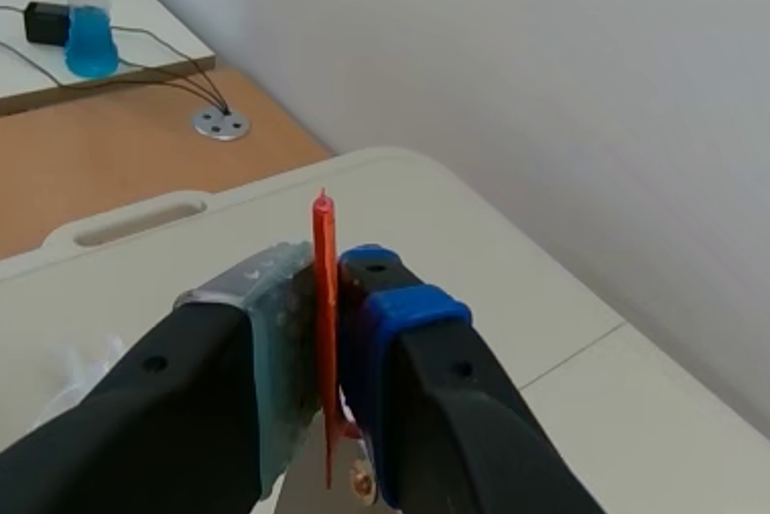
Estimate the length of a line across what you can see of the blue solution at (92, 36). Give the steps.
Physical size ≈ 9.0 cm
Endpoints: (92, 7), (92, 76)
Size in the image = 76 - 7 = 69 px
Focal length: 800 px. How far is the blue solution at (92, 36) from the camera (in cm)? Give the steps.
Depth = focal length * physical size / size in the image = 800 * 9.0 / 69 = 104.3 cm
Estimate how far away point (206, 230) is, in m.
0.601
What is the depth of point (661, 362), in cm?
60.7
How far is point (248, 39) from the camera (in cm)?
113.7
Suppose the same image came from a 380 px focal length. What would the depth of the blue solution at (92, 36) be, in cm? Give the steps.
Depth = focal length * physical size / size in the image = 380 * 9.0 / 69 = 49.6 cm
